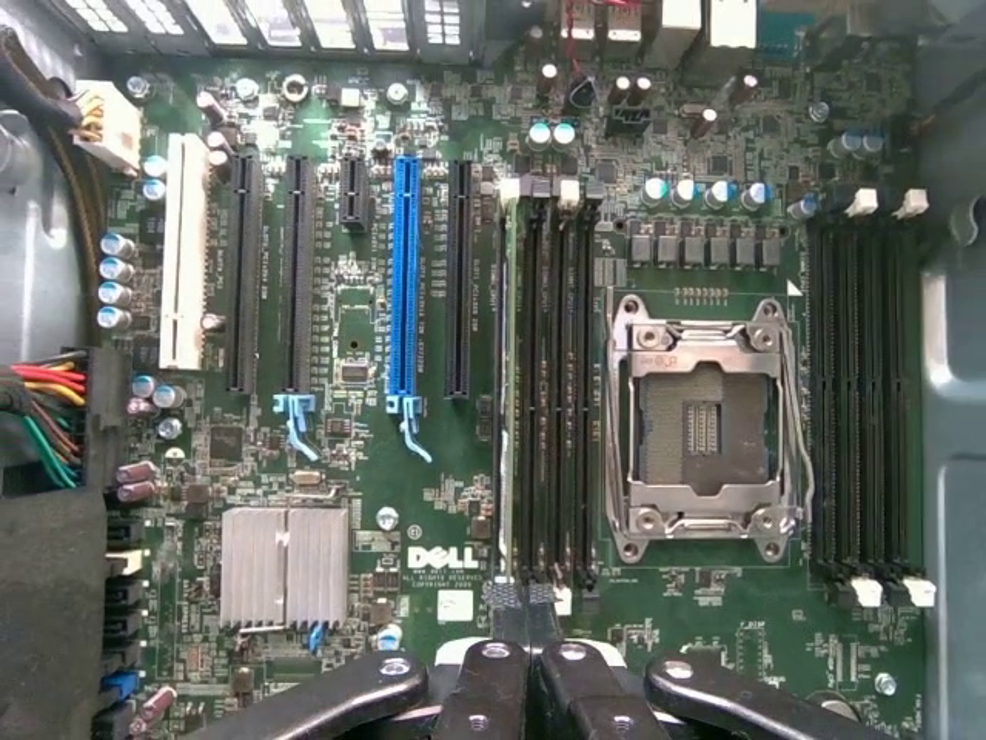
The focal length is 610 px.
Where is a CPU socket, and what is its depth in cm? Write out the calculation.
Location: (706, 455)
Edge pixels: (707, 321), (707, 538)
Size in the image = 538 - 321 = 217 px
Physical size: about 8.4 cm
Depth = focal length * physical size / size in the image = 610 * 8.4 / 217 = 23.6 cm
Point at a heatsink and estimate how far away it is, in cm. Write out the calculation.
Location: (285, 555)
Edge pixels: (223, 566), (347, 568)
Size in the image = sqrt((347 - 223)^2 + (568 - 566)^2) = 124 px
Physical size: about 4.4 cm
Depth = focal length * physical size / size in the image = 610 * 4.4 / 124 = 21.6 cm
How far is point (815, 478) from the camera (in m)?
0.24
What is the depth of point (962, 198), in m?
0.23
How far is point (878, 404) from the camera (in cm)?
24.0
